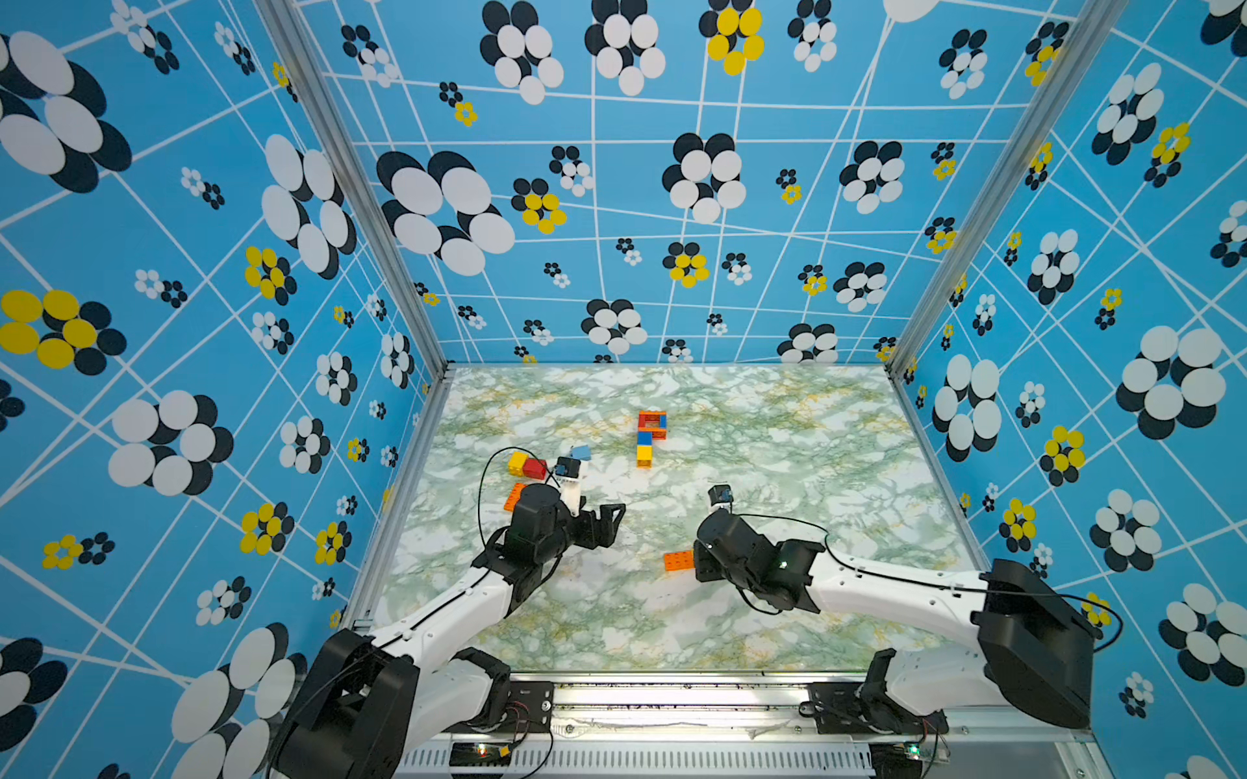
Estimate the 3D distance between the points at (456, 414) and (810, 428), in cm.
82.9
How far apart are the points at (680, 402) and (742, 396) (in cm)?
15.2
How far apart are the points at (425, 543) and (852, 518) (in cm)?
84.7
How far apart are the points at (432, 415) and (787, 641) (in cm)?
90.9
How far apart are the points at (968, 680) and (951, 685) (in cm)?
3.6
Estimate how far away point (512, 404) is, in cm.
114.6
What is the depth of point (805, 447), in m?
1.07
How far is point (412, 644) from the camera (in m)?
0.47
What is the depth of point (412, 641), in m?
0.47
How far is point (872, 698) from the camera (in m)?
0.66
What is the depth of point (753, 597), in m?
0.86
